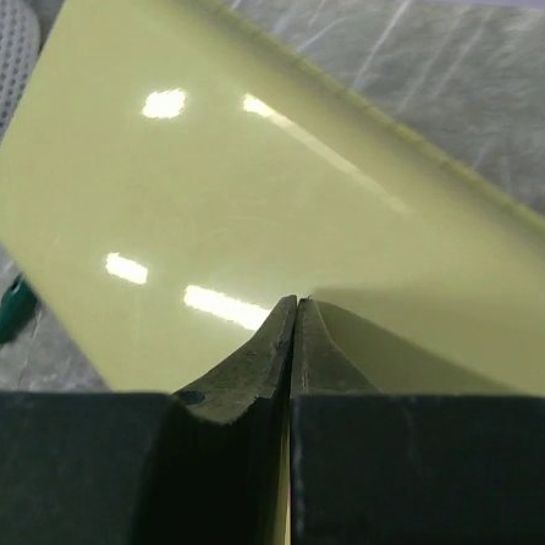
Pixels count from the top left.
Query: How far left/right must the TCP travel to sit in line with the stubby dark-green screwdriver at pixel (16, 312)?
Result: Left 11.2 inches
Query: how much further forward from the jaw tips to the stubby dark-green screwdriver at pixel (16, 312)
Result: About 6.4 inches
